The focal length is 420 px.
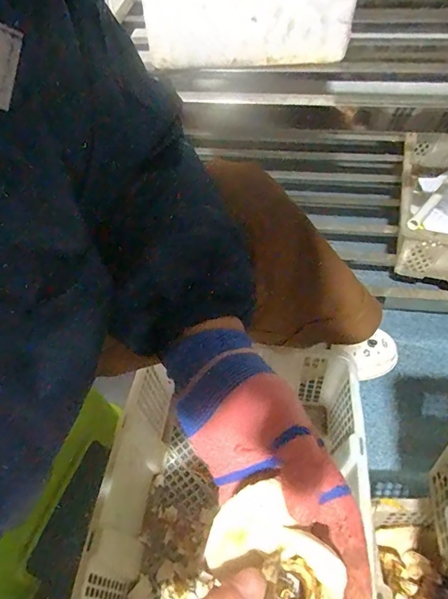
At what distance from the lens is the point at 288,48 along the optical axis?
0.63 metres

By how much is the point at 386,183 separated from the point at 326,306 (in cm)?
69.4

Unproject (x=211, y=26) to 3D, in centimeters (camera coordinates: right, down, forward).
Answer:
(-1.8, -38.8, 61.6)

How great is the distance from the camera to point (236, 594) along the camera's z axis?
7.56 inches

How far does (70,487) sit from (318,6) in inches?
31.28

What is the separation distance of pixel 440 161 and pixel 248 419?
109.4cm

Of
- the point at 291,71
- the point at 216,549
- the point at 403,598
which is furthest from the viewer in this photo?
the point at 291,71

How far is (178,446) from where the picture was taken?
0.75m

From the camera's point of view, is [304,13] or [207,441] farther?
[304,13]

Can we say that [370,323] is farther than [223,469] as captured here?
Yes

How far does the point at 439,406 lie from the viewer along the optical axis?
2.591ft

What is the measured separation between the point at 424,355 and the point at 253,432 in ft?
2.40

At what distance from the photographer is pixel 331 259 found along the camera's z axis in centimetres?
50.0

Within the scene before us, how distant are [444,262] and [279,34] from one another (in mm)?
507

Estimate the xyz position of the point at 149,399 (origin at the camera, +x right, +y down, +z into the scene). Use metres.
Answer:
(-0.126, 0.170, 0.703)

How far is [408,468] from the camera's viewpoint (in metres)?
0.73

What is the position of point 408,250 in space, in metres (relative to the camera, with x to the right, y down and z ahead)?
(0.355, -0.093, 0.828)

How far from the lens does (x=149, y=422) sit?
0.70 m

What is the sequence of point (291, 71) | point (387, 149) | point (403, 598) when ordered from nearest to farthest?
point (403, 598), point (291, 71), point (387, 149)

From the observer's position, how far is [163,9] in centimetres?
62.7

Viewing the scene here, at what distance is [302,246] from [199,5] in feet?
1.28

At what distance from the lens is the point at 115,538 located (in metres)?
0.58
